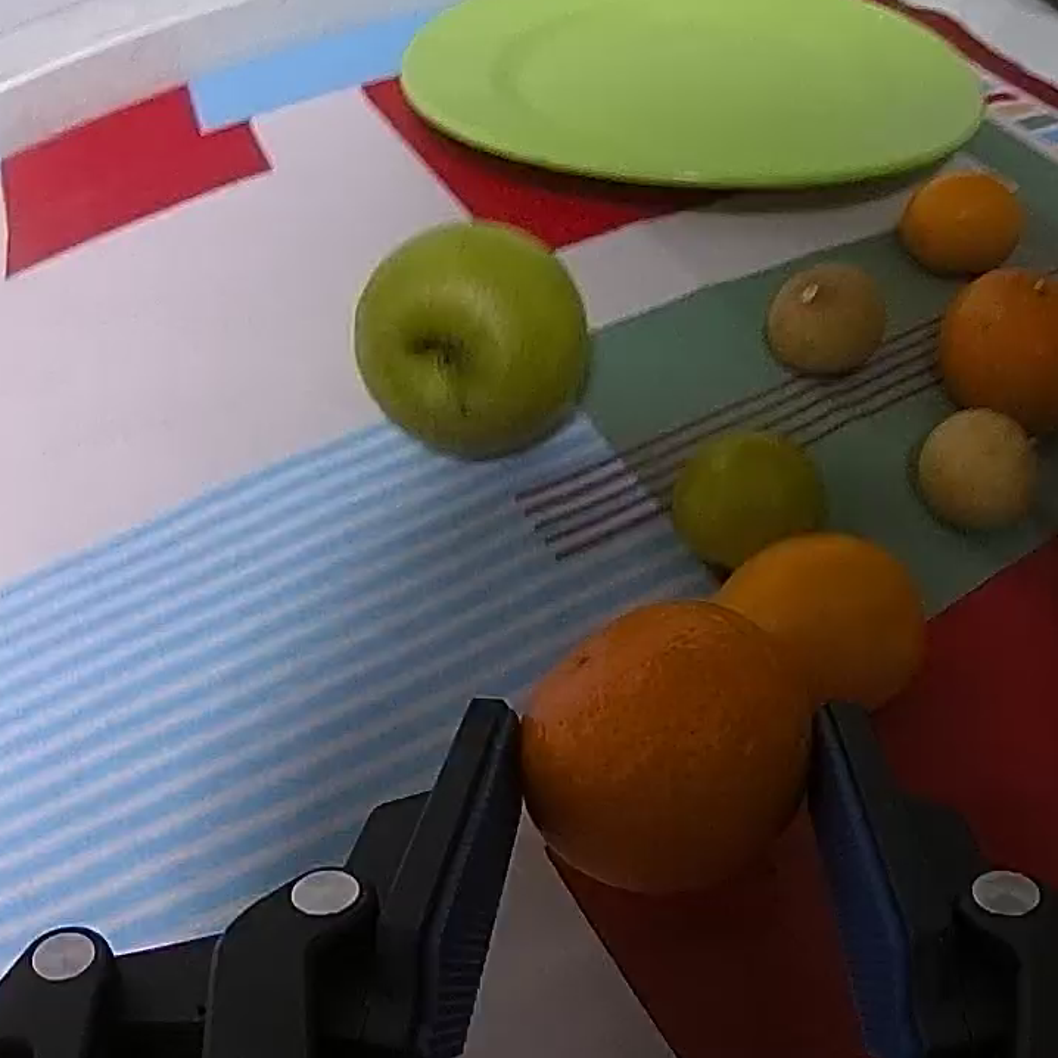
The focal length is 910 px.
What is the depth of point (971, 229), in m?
0.236
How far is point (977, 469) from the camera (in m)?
0.173
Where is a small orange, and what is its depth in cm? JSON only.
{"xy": [1021, 347], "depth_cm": 19.0}
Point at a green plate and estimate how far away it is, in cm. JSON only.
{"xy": [637, 72], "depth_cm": 32.8}
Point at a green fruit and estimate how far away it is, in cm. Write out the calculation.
Position in the image: (750, 492)
Edge pixels: (675, 526), (810, 462)
Span in pixels = sqrt((810 - 675)^2 + (526 - 462)^2) = 149 px
Physical span: about 2.8 cm
Distance = focal length * physical span / span in pixels = 910 * 2.8 / 149 = 17.1 cm
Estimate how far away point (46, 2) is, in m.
0.266
